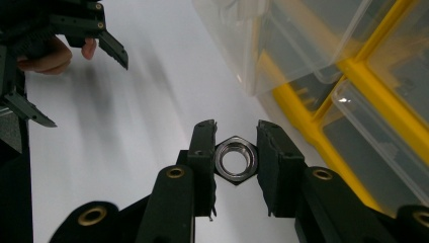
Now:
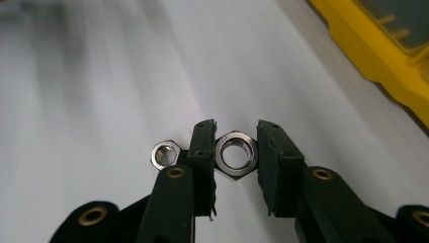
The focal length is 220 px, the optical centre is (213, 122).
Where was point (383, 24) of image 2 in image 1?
[300, 95]
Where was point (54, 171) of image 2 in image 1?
[95, 187]
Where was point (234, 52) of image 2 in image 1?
[211, 106]
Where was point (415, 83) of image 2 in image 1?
[313, 133]
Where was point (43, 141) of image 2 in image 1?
[85, 167]
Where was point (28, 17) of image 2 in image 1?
[68, 78]
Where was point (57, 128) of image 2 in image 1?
[94, 158]
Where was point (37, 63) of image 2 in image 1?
[77, 112]
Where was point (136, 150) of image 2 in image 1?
[148, 173]
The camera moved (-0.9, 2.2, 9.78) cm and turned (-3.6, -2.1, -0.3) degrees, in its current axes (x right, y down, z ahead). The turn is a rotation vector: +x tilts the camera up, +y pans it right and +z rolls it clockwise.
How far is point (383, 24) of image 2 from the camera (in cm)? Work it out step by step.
Same point in image 1: (300, 95)
Lens distortion: small
Corrected for the turn = (300, 95) rotated by (3.6, 2.1, 0.3) degrees = (311, 81)
Parallax in x = 311 − 383 = -72 px
Pixels from centre = 311 − 213 = 98 px
Depth = (focal length × move right − pixels from centre × move ahead) ÷ parallax = (220 × (-0.9) − 98 × 9.78) ÷ (-72) = (-198 − 958.44) ÷ (-72) = -1156.44 ÷ (-72) = 16.1 cm
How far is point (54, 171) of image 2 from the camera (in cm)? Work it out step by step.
Same point in image 1: (95, 187)
Lens distortion: small
Corrected for the turn = (95, 187) rotated by (3.6, 2.1, 0.3) degrees = (107, 171)
Parallax in x = 107 − 54 = 53 px
Pixels from centre = 107 − 213 = -106 px
Depth = (focal length × move right − pixels from centre × move ahead) ÷ parallax = (220 × (-0.9) − (-106) × 9.78) ÷ 53 = (-198 − (-1036.68)) ÷ 53 = 838.68 ÷ 53 = 15.8 cm
